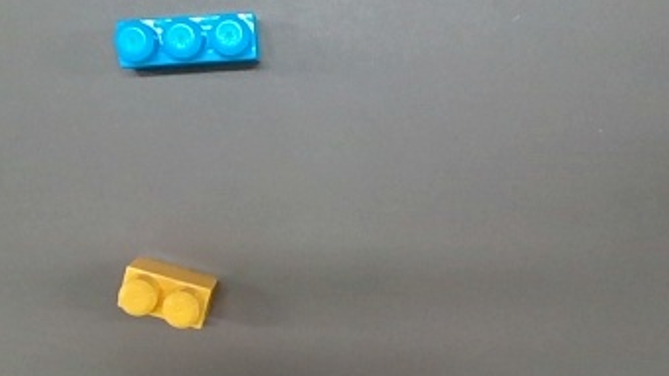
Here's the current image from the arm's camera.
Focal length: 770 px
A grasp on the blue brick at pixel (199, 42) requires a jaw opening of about 1.3 inches.
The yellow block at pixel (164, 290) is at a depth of 21.3 inches.
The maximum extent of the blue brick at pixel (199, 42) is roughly 3.7 inches.
